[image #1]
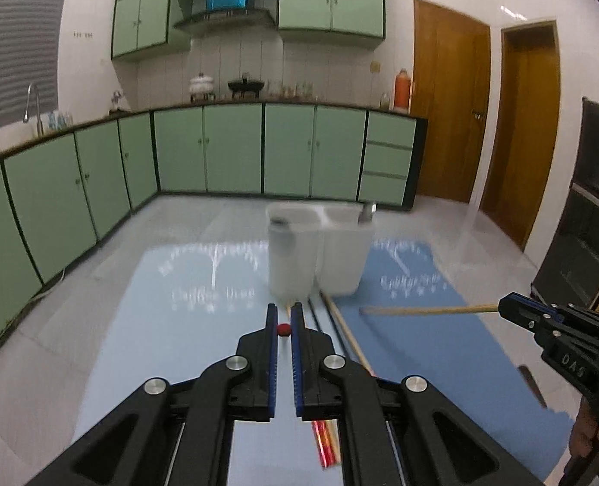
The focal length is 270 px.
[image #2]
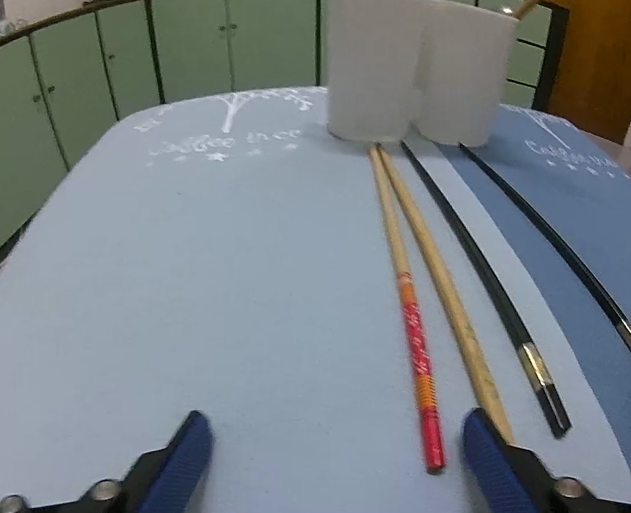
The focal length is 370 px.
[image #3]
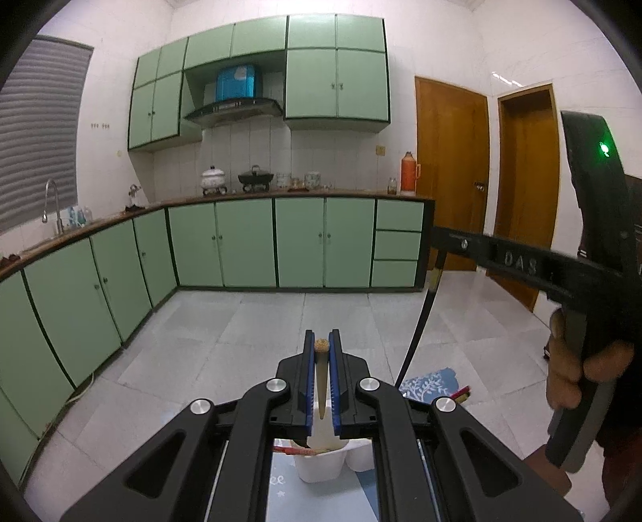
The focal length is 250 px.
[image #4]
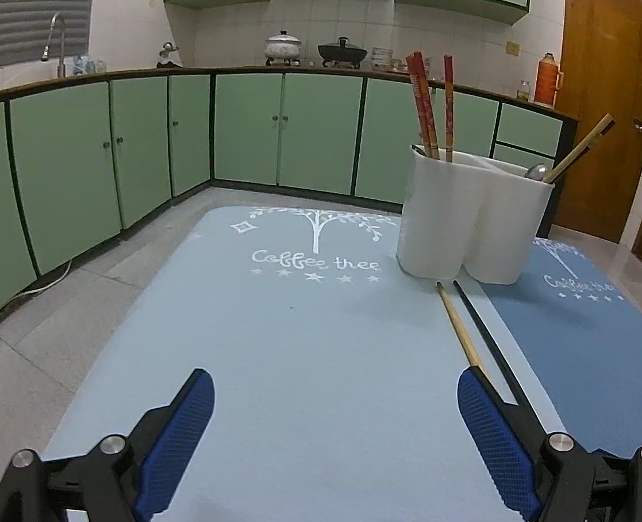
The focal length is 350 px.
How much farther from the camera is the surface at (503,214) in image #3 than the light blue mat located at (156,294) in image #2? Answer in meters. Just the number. 1.87
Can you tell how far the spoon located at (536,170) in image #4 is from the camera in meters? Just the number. 0.33
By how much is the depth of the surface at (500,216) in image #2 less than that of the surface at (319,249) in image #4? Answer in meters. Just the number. 0.17
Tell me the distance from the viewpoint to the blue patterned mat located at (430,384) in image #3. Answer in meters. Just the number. 0.45
